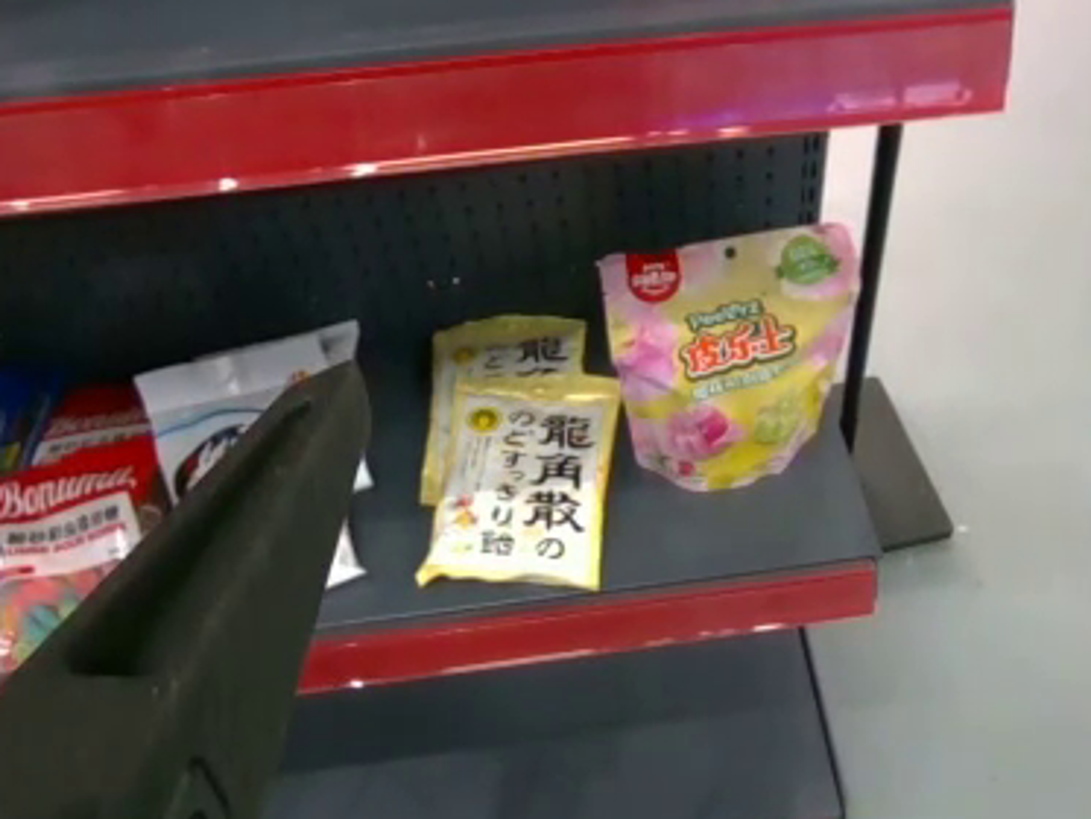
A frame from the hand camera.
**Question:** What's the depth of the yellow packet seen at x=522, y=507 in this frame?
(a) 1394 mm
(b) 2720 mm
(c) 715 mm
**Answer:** c

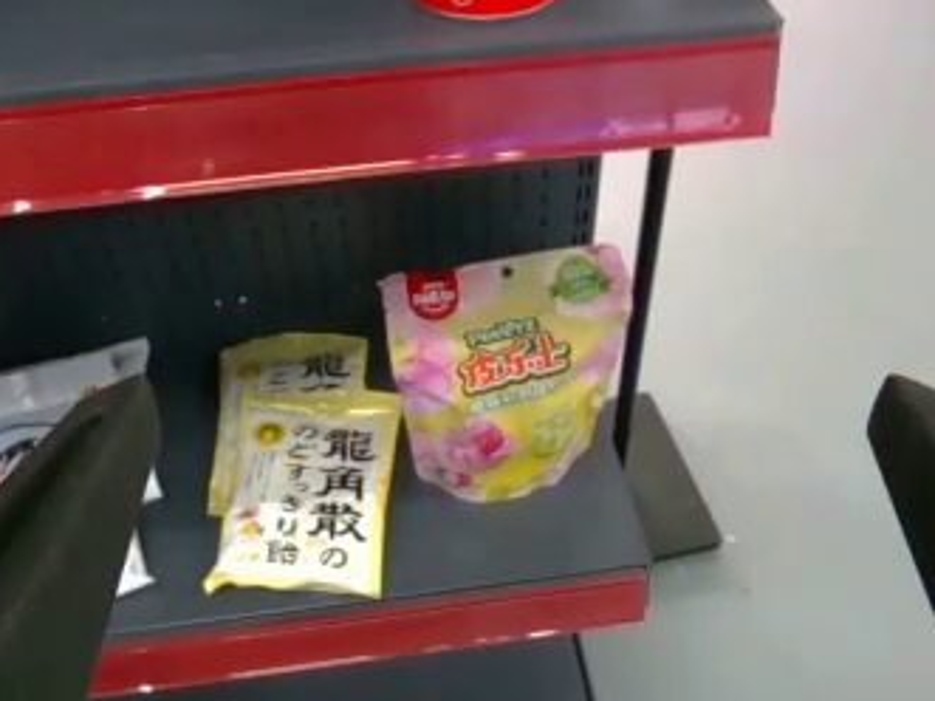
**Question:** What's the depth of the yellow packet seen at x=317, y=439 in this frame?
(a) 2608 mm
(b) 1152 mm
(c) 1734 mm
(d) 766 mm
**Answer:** d

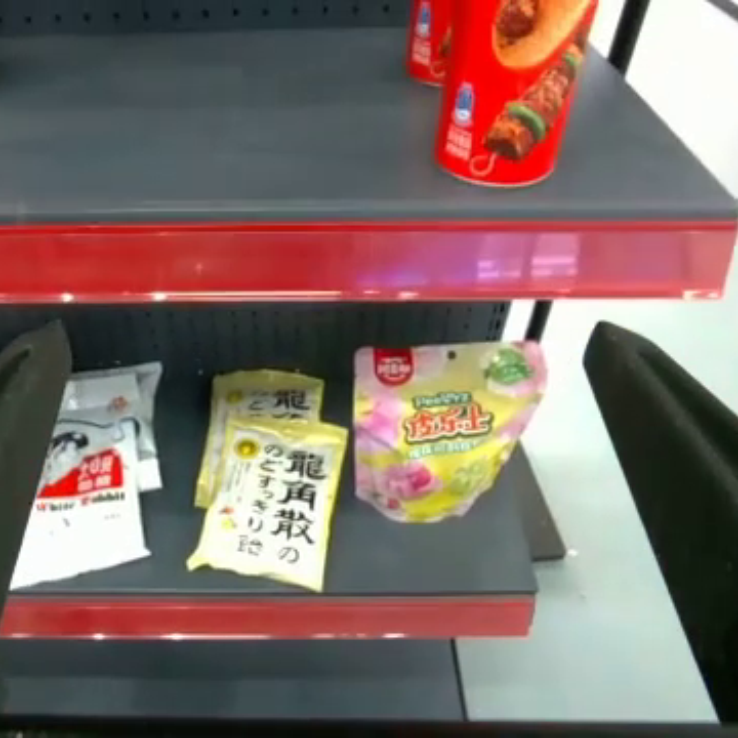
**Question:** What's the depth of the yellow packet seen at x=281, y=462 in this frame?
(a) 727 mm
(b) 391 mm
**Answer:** a

